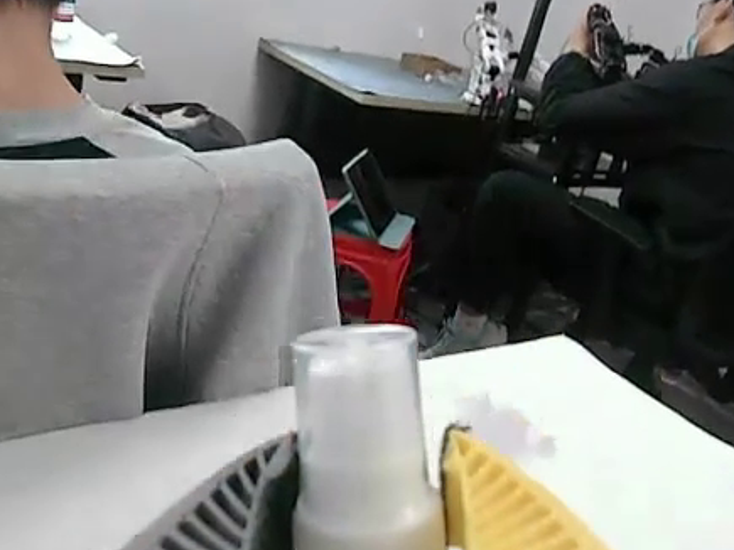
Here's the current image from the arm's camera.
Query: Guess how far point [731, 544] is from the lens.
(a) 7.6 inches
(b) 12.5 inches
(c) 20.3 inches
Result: (c)
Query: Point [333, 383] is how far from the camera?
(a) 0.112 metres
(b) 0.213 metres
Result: (a)
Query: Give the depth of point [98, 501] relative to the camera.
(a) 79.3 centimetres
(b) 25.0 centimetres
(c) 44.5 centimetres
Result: (c)
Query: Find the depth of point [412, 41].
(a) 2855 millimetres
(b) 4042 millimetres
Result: (a)
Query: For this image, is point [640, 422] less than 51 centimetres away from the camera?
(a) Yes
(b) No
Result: (b)
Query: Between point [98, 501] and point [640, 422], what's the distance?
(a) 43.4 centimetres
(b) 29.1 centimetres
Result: (a)
